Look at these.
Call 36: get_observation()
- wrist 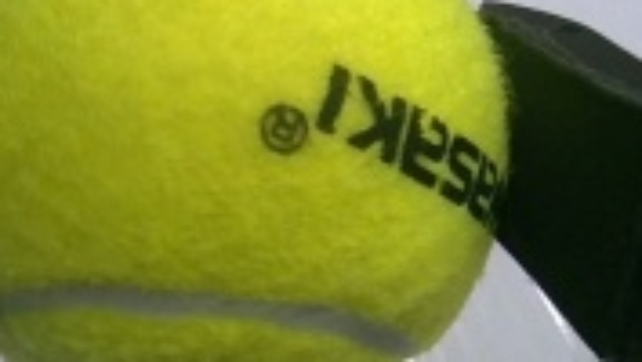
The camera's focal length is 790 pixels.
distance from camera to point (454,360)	10 inches.
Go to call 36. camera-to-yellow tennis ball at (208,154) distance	3 inches.
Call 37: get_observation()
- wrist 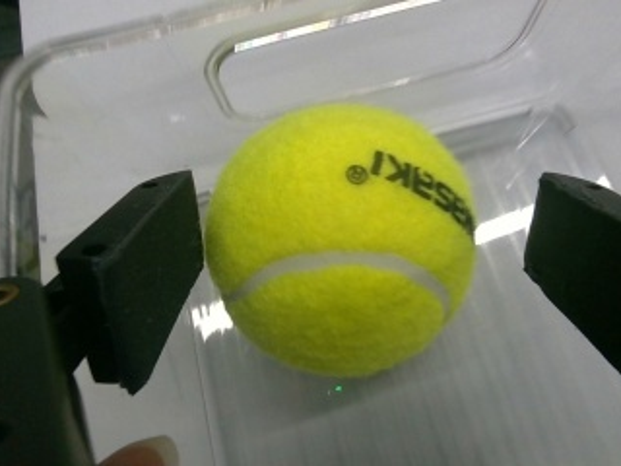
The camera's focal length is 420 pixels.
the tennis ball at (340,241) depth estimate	3 inches.
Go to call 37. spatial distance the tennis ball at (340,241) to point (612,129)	5 inches.
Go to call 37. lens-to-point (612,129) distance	6 inches.
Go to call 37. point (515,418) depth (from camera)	5 inches.
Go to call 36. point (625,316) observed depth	4 inches.
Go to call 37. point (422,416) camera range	5 inches.
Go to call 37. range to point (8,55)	42 inches.
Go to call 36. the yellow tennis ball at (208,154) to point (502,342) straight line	8 inches.
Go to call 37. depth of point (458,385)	5 inches.
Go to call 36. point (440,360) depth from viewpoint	10 inches.
